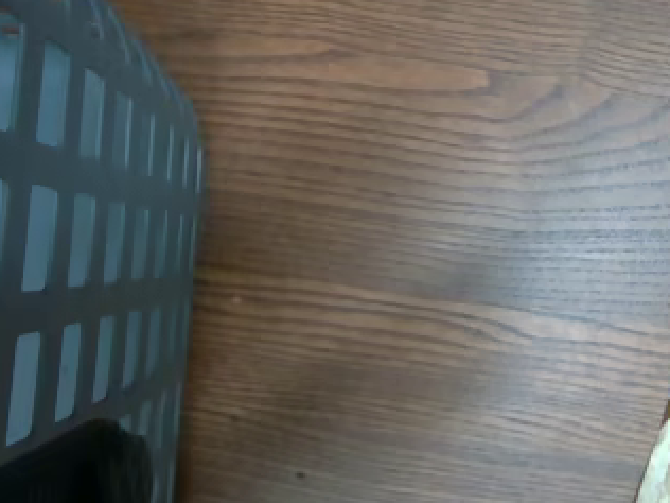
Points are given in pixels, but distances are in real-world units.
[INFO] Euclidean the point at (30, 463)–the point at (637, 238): 31.8 centimetres
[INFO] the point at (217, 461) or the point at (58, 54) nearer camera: the point at (58, 54)
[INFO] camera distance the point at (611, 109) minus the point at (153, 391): 4.6 centimetres
